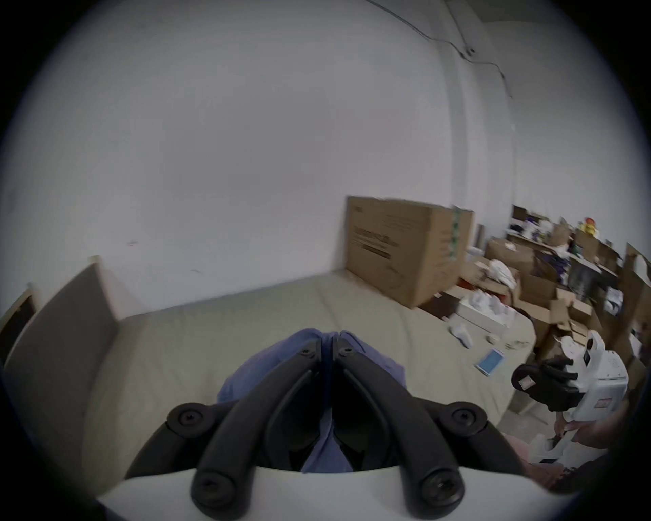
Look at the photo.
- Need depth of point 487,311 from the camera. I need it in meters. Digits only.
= 0.681
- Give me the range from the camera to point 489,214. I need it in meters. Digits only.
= 2.093
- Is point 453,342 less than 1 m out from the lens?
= Yes
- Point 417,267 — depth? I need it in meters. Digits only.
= 0.806
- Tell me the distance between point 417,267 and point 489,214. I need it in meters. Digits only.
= 2.458
